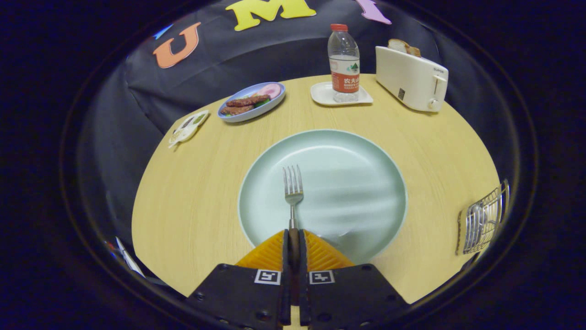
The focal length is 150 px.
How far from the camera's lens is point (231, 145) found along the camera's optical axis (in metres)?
0.29

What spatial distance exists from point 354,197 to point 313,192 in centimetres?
5.3

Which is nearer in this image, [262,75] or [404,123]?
[404,123]

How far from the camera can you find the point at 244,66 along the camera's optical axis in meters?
0.46

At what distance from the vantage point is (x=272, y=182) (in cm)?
20.6

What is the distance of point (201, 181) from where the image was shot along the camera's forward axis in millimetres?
252

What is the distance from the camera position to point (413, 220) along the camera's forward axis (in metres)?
0.13

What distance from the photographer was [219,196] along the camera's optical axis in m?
0.22

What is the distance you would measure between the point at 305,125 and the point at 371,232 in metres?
0.24

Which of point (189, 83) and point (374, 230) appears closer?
point (374, 230)

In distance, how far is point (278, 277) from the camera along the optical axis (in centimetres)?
5.5

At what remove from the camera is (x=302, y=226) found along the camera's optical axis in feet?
0.54

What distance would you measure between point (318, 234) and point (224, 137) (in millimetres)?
312

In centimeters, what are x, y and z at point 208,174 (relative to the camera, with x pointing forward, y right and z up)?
(25.7, -17.6, -1.6)

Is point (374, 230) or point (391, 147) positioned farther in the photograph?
point (391, 147)

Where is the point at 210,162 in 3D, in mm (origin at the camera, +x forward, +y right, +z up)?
(278, -187, 13)

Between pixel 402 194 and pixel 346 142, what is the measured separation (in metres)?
0.12
